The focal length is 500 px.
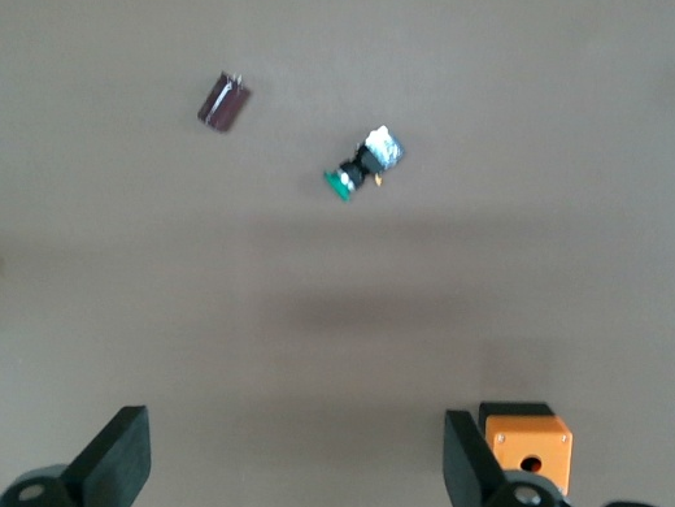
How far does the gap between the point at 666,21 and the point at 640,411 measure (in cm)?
40.9

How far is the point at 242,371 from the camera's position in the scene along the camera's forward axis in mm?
569

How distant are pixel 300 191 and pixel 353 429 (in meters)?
0.277

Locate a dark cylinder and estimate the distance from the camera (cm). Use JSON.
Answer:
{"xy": [223, 100], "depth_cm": 48.2}

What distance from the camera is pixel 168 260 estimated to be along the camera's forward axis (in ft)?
1.783

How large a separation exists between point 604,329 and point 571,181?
0.545 feet

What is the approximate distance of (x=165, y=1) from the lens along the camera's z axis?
19.11 inches

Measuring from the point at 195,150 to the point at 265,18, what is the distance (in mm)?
149

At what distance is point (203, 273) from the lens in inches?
21.47

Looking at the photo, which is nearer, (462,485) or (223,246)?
(462,485)

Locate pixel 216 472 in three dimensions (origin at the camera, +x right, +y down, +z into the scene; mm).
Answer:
(-144, 258, 598)

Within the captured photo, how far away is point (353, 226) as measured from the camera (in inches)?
20.80

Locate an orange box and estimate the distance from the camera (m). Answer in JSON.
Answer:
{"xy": [528, 445], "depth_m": 0.509}

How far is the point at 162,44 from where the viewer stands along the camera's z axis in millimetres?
495

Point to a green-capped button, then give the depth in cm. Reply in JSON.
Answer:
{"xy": [364, 163], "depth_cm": 48.8}

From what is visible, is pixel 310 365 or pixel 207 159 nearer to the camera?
pixel 207 159

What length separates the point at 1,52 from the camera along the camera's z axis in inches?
19.75

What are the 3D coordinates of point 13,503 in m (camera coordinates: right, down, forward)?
(-0.066, 0.051, 0.103)

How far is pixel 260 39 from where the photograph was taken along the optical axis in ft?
1.609

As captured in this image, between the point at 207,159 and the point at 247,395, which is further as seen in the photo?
the point at 247,395
